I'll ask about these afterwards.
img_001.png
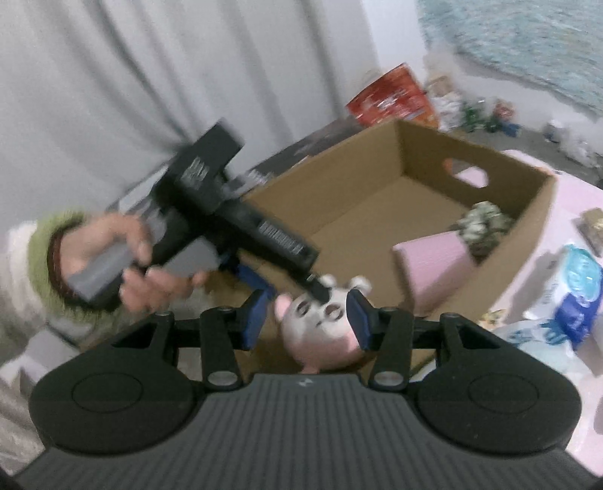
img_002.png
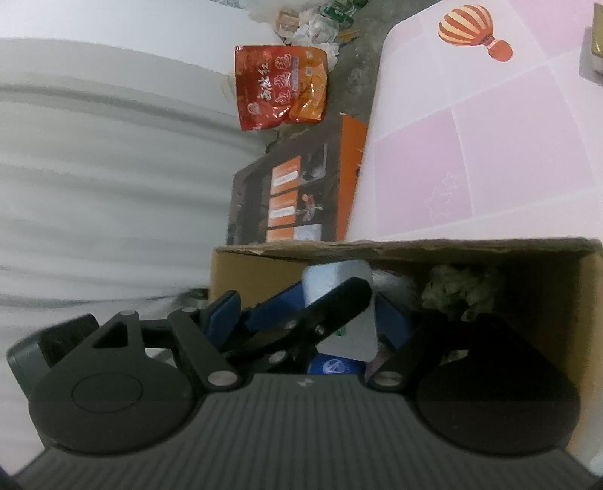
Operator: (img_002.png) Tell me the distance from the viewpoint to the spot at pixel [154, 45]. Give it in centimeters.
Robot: 102.9 cm.
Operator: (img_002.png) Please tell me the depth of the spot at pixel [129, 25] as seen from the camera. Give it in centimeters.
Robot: 94.1 cm.
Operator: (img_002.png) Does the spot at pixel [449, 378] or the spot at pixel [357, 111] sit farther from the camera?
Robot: The spot at pixel [357, 111].
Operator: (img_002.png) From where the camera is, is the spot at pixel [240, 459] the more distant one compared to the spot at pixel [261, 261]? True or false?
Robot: False.
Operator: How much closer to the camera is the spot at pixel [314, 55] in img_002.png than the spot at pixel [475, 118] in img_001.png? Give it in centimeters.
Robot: 29.5 cm.
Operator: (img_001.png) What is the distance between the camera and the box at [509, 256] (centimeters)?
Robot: 25.9 cm.
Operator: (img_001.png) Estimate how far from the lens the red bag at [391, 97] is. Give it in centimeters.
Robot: 139.1 cm.
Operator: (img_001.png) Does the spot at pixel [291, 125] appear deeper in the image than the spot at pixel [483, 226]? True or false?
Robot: True.
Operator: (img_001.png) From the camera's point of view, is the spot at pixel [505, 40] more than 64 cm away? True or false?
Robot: True.
